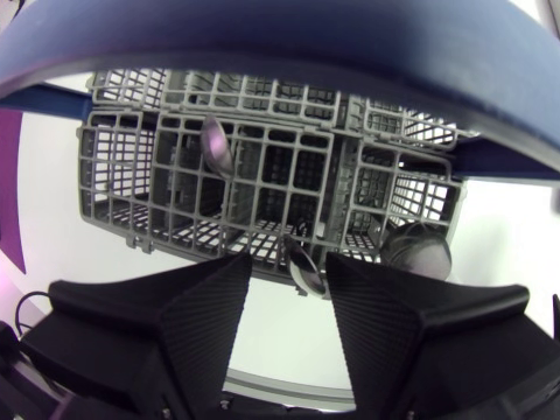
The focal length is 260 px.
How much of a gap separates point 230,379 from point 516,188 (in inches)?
15.31

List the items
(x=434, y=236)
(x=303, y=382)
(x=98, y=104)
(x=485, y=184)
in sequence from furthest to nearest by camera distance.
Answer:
(x=303, y=382) → (x=485, y=184) → (x=98, y=104) → (x=434, y=236)

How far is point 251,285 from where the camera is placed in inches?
10.20

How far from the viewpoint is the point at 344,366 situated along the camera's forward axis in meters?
0.26

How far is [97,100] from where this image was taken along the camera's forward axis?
123 mm

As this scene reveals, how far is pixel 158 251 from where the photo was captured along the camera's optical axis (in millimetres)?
273

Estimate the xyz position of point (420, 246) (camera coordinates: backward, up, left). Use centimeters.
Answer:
(-10.3, -1.7, -6.1)

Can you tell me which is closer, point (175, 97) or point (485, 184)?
point (175, 97)

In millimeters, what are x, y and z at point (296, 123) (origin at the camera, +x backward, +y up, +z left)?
(-112, 38, -7)

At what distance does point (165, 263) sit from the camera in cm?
27.3

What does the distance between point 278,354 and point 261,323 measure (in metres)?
0.05

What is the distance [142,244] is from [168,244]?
0.02 metres

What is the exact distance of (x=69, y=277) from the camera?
31.8cm

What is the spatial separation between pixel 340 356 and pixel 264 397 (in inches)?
3.89

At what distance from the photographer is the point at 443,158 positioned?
104 millimetres

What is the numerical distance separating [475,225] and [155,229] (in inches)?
10.90

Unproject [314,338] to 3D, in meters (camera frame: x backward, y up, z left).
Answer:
(-0.260, -0.139, -0.036)

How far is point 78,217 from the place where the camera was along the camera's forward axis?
29.1cm

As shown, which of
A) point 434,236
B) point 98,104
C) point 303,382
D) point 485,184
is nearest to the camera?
point 434,236

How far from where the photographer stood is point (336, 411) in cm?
23.3

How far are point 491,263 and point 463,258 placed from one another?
0.04 m

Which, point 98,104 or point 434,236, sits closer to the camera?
point 434,236

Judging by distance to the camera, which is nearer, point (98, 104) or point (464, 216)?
point (98, 104)
